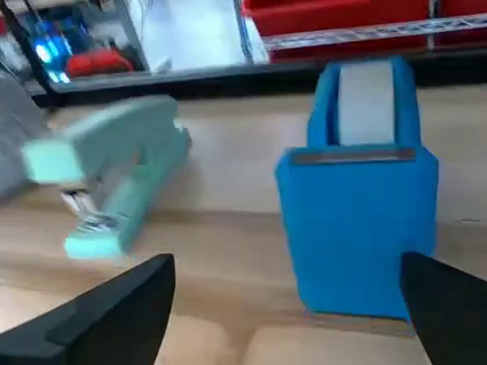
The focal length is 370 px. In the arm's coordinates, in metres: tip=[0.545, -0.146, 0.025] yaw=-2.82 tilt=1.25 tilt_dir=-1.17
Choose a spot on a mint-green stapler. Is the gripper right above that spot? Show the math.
Mint-green stapler: at (111, 158)
Going straight down, the gripper lands at: (315, 338)
Offset right in the picture: about -0.086 m
Offset up in the picture: about 0.086 m
Picture right, in the arm's axes = (cos(yaw), sin(yaw)) = (cos(-2.82), sin(-2.82)) = (-0.949, -0.316)
Picture up, in the arm's axes = (-sin(yaw), cos(yaw)) = (0.316, -0.949)
Move = offset right * picture right + offset up * picture up = -0.086 * (-0.949, -0.316) + 0.086 * (0.316, -0.949) = (0.109, -0.054) m
Goal = tip + move = (0.545, -0.146) + (0.109, -0.054) = (0.654, -0.200) m
Distance to move = sqrt(0.109^2 + (-0.054)^2) = 0.122 m
Lined up (within 0.02 m)? 0.122 >= 0.02, so no
